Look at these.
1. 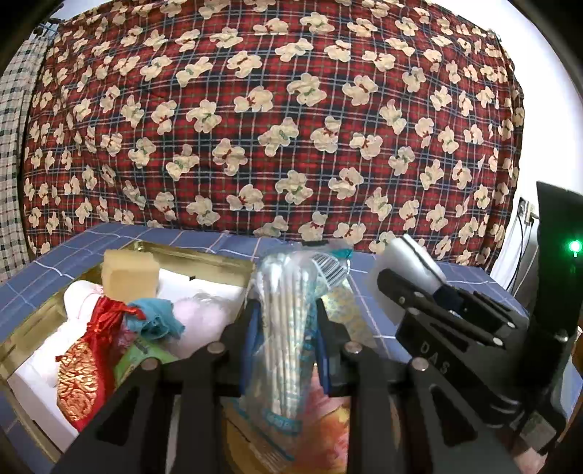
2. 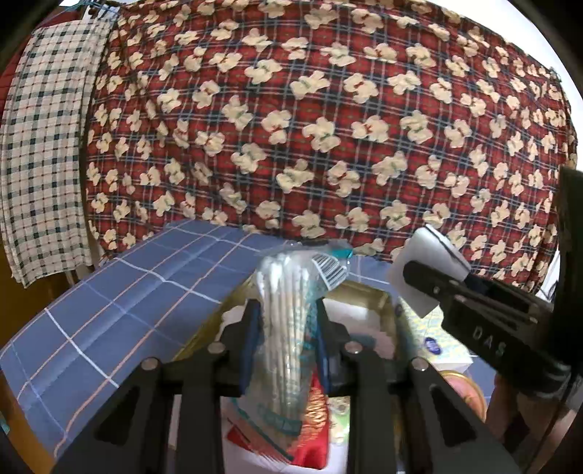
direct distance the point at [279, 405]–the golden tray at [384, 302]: 0.261 meters
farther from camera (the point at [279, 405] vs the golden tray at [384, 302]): the golden tray at [384, 302]
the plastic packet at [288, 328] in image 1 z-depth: 0.098 meters
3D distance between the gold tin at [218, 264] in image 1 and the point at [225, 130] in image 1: 0.271 meters
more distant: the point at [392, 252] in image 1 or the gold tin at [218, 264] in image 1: the gold tin at [218, 264] in image 1
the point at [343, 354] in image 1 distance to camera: 0.074 meters
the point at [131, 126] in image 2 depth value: 0.492 meters
